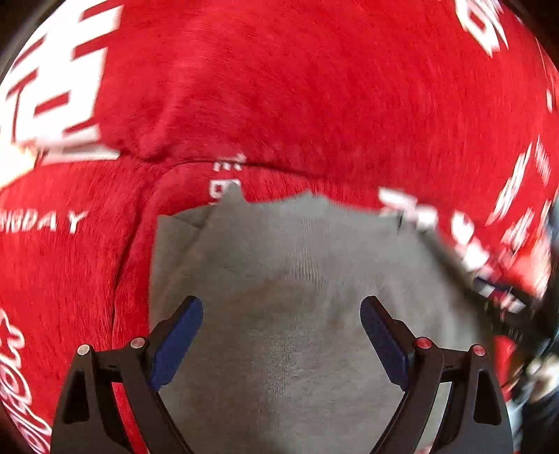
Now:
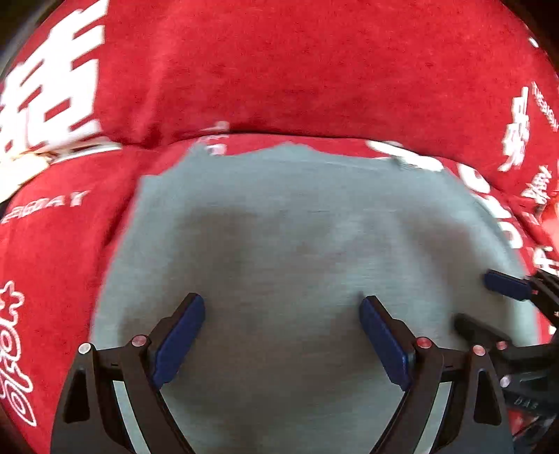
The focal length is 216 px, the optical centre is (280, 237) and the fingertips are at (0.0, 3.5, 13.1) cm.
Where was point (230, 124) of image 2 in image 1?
[249, 158]
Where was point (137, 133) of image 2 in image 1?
[144, 149]
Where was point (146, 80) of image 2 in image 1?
[163, 95]
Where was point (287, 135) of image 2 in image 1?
[304, 177]
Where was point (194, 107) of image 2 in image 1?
[214, 135]
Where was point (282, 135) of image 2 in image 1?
[299, 176]
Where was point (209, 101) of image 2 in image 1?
[232, 132]
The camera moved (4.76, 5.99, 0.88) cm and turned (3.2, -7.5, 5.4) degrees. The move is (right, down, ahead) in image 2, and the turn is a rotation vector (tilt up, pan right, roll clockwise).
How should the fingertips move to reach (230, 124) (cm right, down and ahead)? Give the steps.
In image 1: (249, 158)
Lens distortion: too large to triangulate
Estimated depth ≈ 21.8 cm
Right of the camera ≈ -5.8 cm
Down from the camera ≈ -12.9 cm
Offset = (right, down, depth) − fingertips = (-5.8, -12.9, 21.8) − (0.0, 3.5, 13.1) = (-5.8, -16.4, 8.7) cm
Would closing now pinch that exact spot? no
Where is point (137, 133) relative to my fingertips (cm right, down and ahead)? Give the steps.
In image 1: (144, 149)
Lens distortion: too large to triangulate
Estimated depth ≈ 21.0 cm
Right of the camera ≈ -18.5 cm
Down from the camera ≈ -13.5 cm
Offset = (right, down, depth) − fingertips = (-18.5, -13.5, 21.0) − (0.0, 3.5, 13.1) = (-18.5, -17.0, 7.9) cm
Would closing now pinch that exact spot? no
